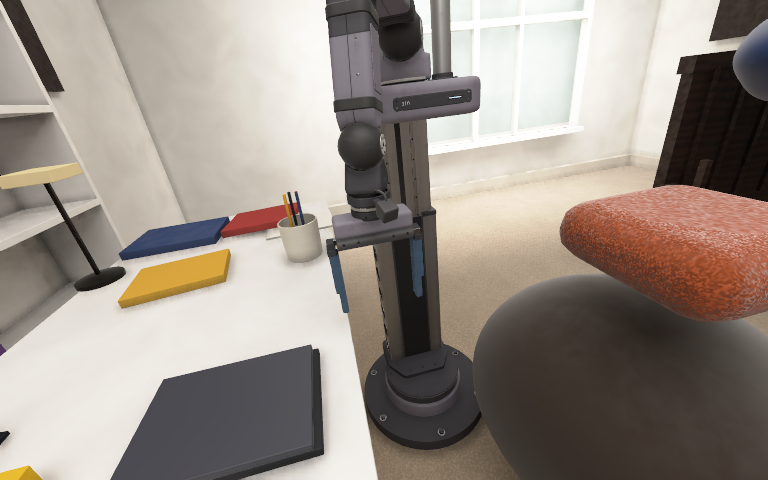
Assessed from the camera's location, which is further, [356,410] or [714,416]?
[714,416]

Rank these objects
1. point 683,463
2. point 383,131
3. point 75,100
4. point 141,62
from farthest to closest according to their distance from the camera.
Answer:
point 141,62, point 75,100, point 383,131, point 683,463

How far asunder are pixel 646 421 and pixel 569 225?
1.257 ft

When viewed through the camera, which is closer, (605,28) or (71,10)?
(71,10)

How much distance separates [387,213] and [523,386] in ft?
1.85

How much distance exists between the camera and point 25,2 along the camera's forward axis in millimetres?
1728

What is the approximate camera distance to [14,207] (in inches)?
54.00

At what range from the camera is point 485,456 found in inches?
40.96

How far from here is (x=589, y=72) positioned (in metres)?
3.41

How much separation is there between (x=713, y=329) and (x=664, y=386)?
0.22 metres

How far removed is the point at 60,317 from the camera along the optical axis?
76.3cm

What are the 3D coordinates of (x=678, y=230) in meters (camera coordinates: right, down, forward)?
(0.479, -0.015, 0.509)

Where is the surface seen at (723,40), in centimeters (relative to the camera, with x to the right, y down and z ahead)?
(310.3, -182.3, 285.8)

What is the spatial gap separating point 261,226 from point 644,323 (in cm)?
112.8

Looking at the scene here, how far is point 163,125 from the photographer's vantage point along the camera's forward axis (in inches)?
108.70

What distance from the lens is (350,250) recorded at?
8.443ft

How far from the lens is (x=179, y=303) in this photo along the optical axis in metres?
0.76

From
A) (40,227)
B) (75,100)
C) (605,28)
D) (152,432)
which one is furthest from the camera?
(605,28)

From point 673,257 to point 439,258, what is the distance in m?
1.81

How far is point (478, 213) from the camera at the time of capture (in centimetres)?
299.4

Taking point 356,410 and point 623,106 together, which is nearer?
point 356,410

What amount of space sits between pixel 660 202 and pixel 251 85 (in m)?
3.06

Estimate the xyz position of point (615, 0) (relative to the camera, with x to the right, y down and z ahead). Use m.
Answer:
(2.349, -2.430, 3.173)
